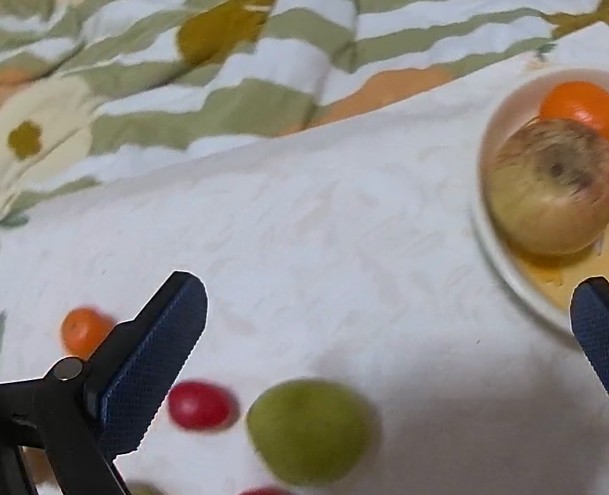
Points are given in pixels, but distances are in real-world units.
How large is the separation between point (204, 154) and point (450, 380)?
0.36 metres

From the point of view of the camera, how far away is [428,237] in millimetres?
249

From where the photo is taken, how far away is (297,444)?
0.17 meters

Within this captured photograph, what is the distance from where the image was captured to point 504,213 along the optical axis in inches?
7.75

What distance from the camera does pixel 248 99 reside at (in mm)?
472

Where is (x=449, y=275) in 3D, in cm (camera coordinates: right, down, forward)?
(8.1, 1.7, 23.8)

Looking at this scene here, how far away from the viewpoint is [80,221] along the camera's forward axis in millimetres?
302

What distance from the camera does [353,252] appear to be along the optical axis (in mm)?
255

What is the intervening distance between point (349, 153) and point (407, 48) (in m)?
0.36

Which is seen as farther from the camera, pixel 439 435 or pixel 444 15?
pixel 444 15

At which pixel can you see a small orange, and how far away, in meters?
(84, 330), 0.236 meters

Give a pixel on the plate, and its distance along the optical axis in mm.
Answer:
[493, 244], 203 mm

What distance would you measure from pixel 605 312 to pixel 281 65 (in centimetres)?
47.7

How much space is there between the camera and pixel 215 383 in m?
0.24

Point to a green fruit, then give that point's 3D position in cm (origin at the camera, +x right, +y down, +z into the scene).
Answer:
[310,431], at (-0.1, 8.0, 17.7)

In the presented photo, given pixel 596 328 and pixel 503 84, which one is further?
pixel 503 84

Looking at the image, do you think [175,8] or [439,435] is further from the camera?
[175,8]

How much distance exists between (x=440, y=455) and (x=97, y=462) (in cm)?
19.0

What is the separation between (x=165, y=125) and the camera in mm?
564

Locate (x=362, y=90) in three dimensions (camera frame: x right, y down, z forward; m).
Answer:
(0.070, -0.195, 0.512)
